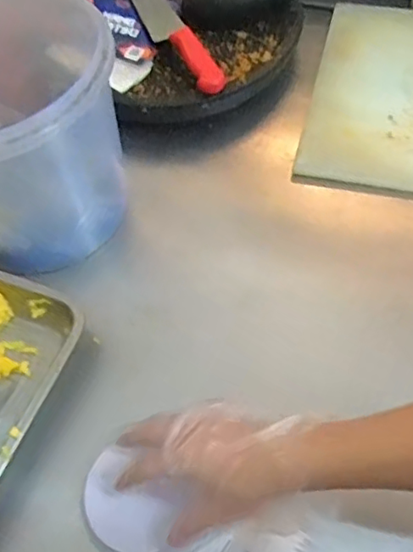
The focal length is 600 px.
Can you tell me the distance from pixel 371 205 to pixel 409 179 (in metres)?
0.057

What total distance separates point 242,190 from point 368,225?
6.47 inches

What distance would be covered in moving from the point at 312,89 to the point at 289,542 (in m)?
0.590

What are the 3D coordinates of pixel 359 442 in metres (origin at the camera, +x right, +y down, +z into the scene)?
(0.104, 0.112, 0.405)

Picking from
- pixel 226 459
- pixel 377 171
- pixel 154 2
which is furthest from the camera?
pixel 154 2

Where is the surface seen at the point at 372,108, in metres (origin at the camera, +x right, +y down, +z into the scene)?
(0.219, -0.221, 0.793)

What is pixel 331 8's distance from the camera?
92.6cm

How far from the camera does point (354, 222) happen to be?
73.1 cm

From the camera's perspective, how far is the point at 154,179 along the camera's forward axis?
0.781 meters

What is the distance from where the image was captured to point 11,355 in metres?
0.665

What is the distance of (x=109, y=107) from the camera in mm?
621

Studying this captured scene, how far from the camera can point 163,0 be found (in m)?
0.881

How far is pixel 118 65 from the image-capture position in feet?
2.677

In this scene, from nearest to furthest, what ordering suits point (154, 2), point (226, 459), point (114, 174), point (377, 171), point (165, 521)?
point (226, 459)
point (165, 521)
point (114, 174)
point (377, 171)
point (154, 2)

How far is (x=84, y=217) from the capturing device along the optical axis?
2.291ft

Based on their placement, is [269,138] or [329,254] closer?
[329,254]

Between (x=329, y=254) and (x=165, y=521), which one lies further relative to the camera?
(x=329, y=254)

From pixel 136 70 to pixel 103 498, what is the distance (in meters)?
0.546

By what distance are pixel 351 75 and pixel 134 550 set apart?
652 millimetres

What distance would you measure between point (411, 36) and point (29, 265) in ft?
2.018

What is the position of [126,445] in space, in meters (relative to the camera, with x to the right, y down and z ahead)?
(-0.070, 0.149, 0.533)

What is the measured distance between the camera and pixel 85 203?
684 millimetres

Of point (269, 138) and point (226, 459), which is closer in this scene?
point (226, 459)
